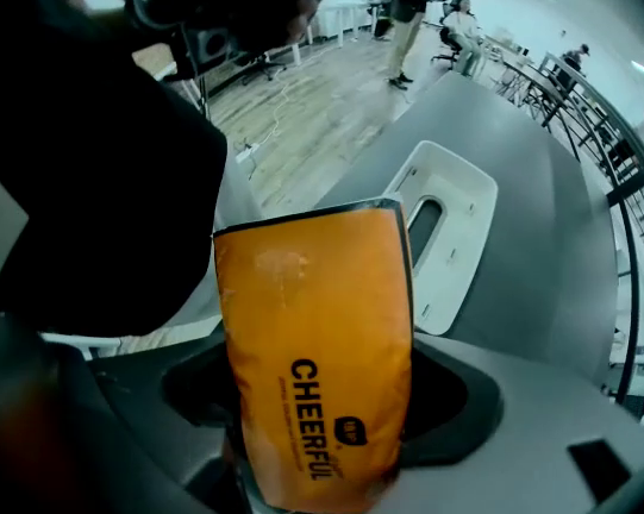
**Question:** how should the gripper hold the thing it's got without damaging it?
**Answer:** keep a gentle, steady grip on its sides so the soft packaging doesn't get crushed or split.

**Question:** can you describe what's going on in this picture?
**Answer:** a gripper is holding an orange packet up close, with a white plastic tray on a grey table just beyond it. someone in dark clothing is close by on the left. behind them is a bright room with a wood-look floor, more tables and a few people in the distance.

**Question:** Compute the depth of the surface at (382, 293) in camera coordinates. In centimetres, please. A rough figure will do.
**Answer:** approximately 8cm

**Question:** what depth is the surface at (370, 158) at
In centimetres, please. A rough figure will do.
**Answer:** approximately 29cm

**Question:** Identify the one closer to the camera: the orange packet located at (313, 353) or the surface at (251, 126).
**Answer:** the orange packet located at (313, 353)

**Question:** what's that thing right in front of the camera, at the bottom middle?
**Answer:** an orange packet with black lettering

